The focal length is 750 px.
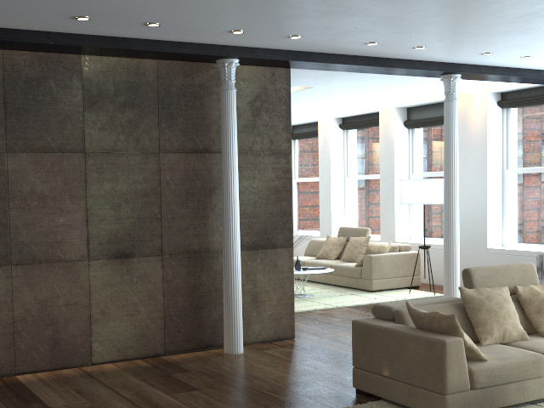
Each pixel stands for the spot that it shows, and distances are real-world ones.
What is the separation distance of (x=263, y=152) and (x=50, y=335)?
113 inches

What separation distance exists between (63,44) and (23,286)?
85.2 inches

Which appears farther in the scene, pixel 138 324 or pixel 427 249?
pixel 427 249

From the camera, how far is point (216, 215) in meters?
7.64

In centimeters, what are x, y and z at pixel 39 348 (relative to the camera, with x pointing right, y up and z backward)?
(-211, -131, -668)

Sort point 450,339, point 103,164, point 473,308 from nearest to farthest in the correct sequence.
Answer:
point 450,339, point 473,308, point 103,164

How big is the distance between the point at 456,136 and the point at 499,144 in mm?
3049

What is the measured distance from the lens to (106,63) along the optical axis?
702 cm

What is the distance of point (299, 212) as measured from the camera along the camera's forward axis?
16441 millimetres

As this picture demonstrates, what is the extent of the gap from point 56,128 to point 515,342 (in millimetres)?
4302

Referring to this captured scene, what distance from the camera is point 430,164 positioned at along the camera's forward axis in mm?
13126

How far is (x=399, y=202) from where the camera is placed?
13390mm

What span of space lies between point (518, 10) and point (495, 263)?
5939 millimetres

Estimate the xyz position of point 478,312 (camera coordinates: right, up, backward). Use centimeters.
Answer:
(159, -84, -595)

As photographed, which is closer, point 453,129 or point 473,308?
point 473,308

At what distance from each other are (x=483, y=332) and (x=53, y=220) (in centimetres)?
380

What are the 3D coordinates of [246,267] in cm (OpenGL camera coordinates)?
(-26, -66, -783)

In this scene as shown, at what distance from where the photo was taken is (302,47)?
7.45 meters

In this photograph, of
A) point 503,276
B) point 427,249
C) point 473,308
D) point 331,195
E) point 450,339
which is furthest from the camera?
point 331,195

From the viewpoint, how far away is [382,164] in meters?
13.6

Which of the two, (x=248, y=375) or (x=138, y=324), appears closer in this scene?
(x=248, y=375)

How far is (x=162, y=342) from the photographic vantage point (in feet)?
24.0

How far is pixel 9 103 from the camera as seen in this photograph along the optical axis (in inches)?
258
